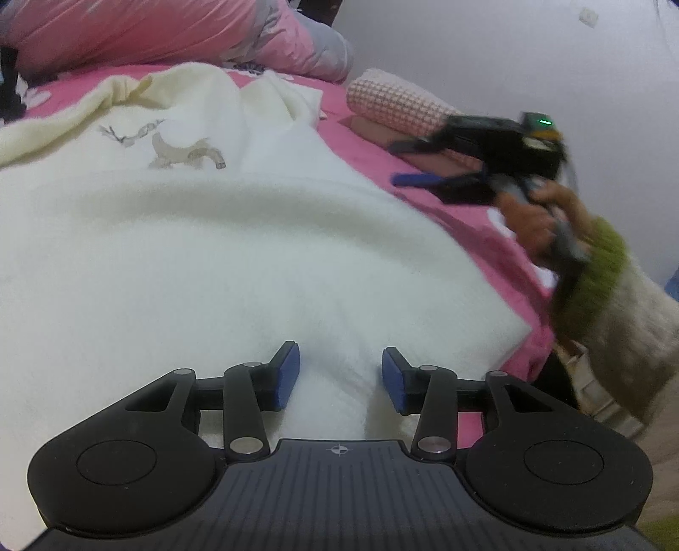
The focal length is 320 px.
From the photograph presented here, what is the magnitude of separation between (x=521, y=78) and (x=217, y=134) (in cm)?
141.8

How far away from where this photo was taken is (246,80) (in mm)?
576

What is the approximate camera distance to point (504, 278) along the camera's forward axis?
29.5cm

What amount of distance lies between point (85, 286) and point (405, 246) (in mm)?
212

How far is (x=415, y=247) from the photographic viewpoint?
23.4 centimetres

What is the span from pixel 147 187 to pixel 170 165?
0.070 meters

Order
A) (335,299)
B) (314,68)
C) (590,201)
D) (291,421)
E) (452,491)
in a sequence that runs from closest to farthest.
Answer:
(452,491) → (291,421) → (335,299) → (314,68) → (590,201)

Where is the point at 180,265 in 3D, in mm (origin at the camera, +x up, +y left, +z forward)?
(7, 90, 161)

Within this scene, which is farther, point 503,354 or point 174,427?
point 503,354

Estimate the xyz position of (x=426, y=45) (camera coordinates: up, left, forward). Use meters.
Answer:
(1.196, -0.438, 1.264)

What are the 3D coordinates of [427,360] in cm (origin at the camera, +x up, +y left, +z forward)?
(-4.7, -4.9, 17.2)

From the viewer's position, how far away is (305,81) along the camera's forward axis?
2.549 ft

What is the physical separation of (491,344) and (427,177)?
0.194m

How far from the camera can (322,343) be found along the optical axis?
16.2cm

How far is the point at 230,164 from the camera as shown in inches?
9.63

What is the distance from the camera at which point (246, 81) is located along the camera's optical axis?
22.45 inches

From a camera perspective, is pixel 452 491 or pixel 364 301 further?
pixel 364 301

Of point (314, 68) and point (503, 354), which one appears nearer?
point (503, 354)

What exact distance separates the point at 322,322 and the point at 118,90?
0.396m

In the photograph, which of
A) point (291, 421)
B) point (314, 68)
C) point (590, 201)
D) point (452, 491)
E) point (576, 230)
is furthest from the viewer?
point (590, 201)

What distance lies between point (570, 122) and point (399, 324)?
4.619 feet

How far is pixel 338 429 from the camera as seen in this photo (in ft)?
0.421

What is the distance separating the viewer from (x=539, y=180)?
0.248 m
